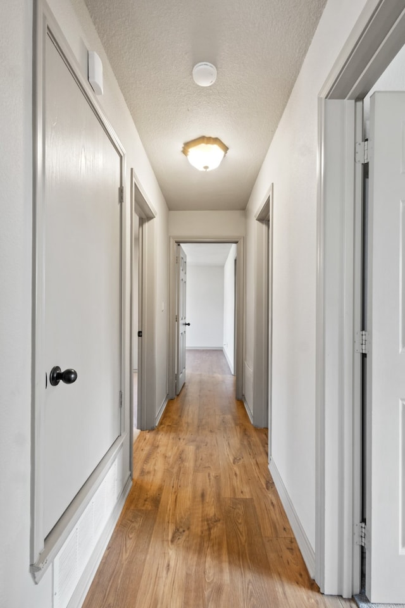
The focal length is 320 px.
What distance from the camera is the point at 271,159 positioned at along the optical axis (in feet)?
7.98

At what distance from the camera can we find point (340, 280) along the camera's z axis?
129 cm

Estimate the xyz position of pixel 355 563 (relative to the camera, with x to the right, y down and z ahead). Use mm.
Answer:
(605, 1024, 1270)

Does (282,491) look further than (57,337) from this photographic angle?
Yes

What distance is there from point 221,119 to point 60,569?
2.46m

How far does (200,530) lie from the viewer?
1656 mm

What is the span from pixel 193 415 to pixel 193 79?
296 cm

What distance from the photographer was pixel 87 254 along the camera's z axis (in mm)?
1338

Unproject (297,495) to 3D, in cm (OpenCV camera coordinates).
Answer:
(48, 98, 165)

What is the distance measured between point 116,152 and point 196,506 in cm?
205

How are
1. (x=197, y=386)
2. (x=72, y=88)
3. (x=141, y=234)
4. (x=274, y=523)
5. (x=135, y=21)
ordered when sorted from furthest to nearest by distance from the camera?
(x=197, y=386), (x=141, y=234), (x=274, y=523), (x=135, y=21), (x=72, y=88)

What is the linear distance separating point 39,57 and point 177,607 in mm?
1910

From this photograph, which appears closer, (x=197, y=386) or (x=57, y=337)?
(x=57, y=337)

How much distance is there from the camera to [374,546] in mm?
1219

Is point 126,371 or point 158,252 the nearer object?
point 126,371

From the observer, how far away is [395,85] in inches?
52.4

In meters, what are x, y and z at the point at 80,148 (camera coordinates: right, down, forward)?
(-0.48, -0.61, 1.26)

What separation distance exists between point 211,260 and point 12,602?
765cm

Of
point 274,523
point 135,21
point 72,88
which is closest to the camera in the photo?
point 72,88

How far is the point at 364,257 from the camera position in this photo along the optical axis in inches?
51.3

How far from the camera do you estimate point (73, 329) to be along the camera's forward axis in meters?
1.22

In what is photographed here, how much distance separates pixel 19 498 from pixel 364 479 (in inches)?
48.1

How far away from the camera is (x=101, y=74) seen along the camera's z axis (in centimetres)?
138
